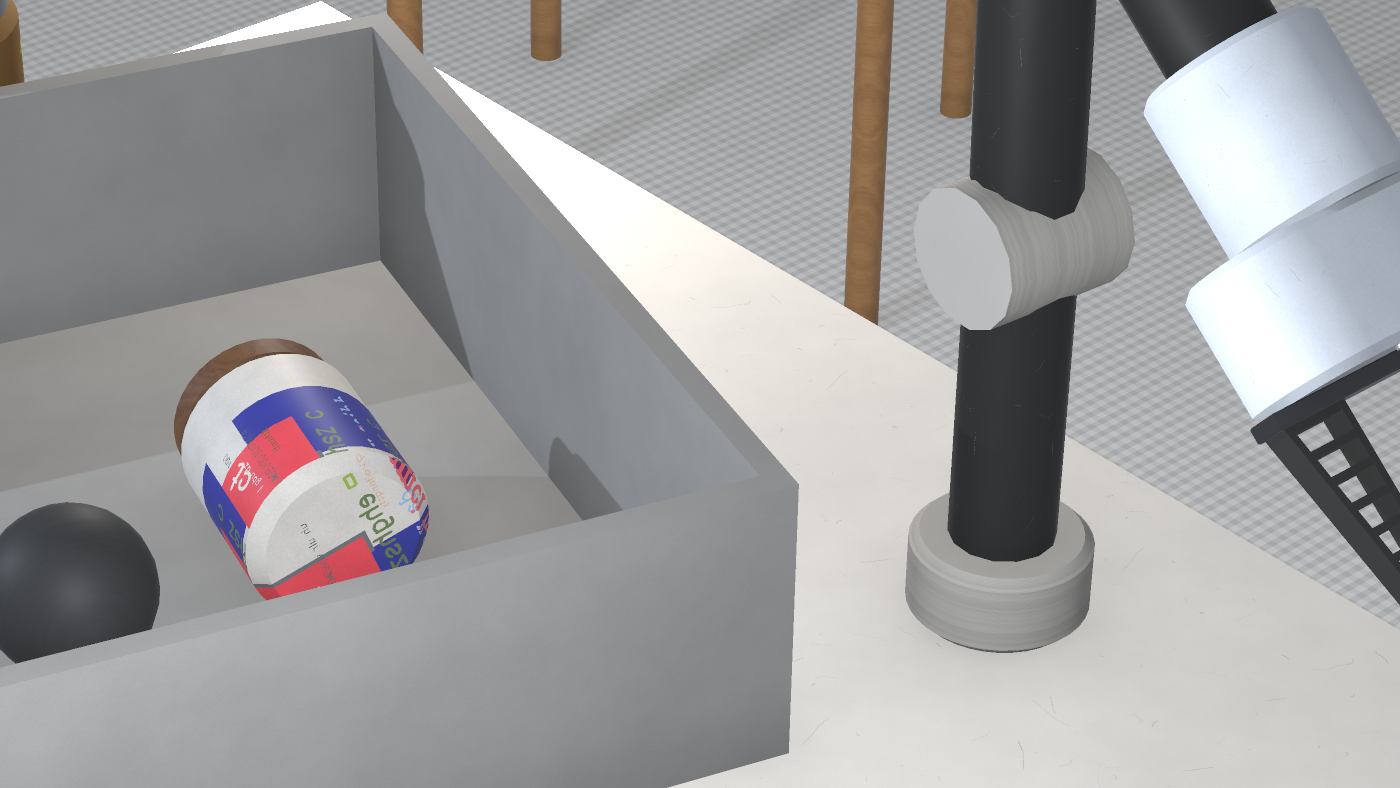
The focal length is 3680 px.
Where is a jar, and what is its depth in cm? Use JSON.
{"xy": [296, 469], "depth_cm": 138.1}
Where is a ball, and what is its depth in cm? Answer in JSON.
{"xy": [73, 581], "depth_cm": 134.5}
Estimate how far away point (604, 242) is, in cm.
167.4
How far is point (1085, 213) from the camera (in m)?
1.334
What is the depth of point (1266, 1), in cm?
120.3
